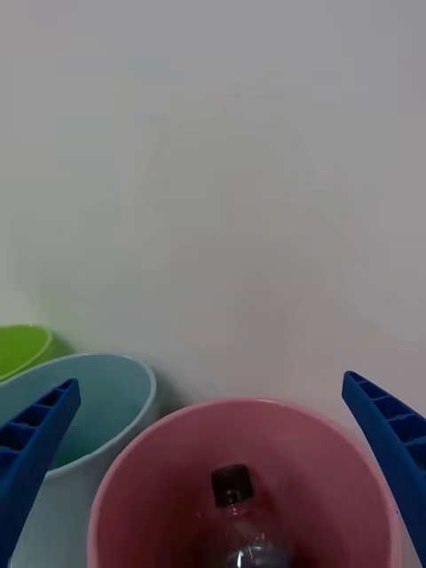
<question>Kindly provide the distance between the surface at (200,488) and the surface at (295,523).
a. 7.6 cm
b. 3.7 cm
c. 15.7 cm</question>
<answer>a</answer>
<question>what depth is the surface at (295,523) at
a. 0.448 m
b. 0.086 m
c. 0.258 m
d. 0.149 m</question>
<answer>c</answer>
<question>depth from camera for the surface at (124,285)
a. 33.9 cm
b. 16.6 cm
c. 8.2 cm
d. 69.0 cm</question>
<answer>a</answer>
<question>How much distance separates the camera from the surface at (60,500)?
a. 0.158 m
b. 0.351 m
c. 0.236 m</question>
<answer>c</answer>
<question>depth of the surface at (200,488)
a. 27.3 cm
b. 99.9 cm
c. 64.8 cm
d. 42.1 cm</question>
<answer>a</answer>
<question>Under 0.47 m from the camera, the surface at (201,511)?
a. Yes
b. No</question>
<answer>a</answer>
